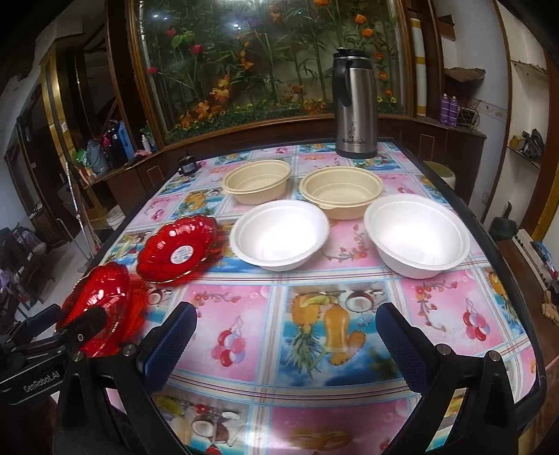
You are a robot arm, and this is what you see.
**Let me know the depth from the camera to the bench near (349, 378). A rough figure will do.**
17 cm

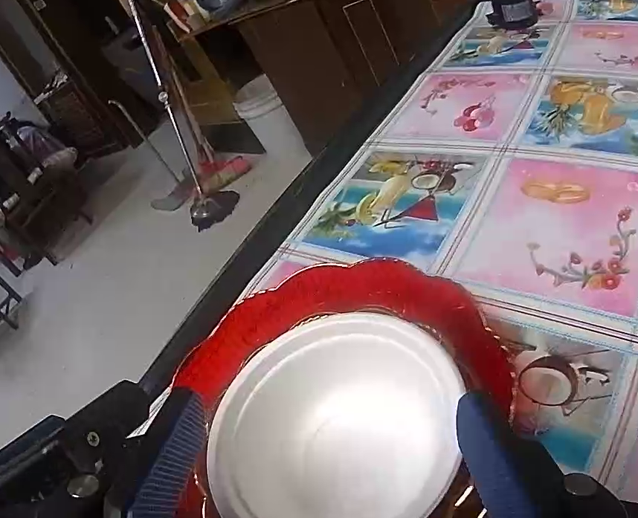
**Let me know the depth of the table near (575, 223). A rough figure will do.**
28 cm

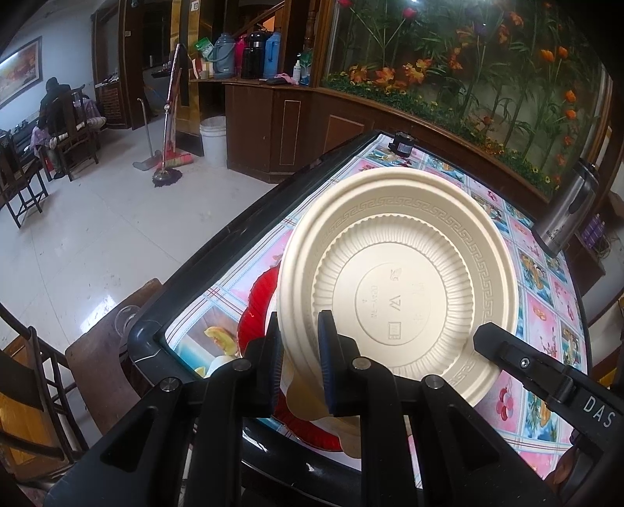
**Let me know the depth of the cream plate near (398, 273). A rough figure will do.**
15 cm

